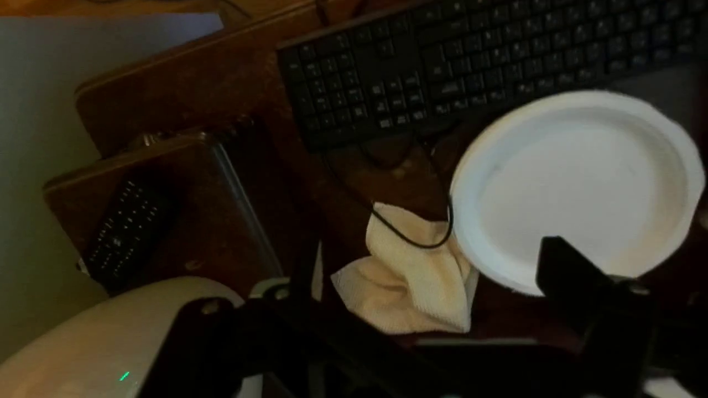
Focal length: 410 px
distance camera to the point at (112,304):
0.371 metres
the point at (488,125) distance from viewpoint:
0.431 metres
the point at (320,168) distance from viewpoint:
0.489 metres
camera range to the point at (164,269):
0.441 metres
